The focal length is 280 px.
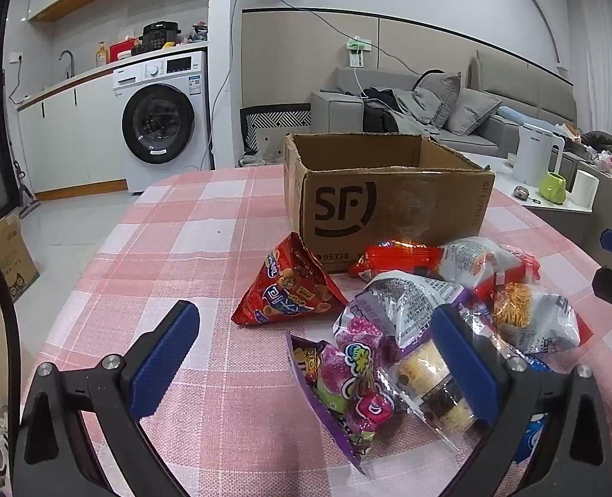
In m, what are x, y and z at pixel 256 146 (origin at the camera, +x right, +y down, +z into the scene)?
(-0.380, -0.773, 1.999)

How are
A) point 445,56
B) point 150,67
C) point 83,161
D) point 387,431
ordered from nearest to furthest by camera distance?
1. point 387,431
2. point 150,67
3. point 83,161
4. point 445,56

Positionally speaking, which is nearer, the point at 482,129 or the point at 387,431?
the point at 387,431

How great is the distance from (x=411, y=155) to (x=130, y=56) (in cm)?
185.5

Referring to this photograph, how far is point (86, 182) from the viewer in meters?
1.505

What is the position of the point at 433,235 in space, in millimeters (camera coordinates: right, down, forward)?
(127, -11, 256)

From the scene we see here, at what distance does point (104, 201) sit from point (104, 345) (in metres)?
1.799

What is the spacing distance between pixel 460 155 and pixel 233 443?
0.349m

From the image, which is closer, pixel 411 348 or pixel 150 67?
pixel 411 348

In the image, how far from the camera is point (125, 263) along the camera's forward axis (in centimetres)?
27.5

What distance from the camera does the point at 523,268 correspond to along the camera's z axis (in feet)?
0.663

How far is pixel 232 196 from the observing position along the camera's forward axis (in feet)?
1.399

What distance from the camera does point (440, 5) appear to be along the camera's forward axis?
143.2 centimetres

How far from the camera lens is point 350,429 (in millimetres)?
122

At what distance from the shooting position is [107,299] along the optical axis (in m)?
0.224

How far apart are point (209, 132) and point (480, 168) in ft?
5.018

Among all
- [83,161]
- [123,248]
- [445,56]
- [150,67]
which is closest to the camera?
[123,248]

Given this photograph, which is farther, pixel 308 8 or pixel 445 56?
pixel 445 56

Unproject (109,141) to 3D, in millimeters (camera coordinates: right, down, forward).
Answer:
(-1293, -662, 1373)

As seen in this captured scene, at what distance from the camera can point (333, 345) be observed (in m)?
0.144

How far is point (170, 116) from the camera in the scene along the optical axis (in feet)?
4.533

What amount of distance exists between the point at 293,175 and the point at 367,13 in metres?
2.148

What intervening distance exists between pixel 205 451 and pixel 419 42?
2.508m
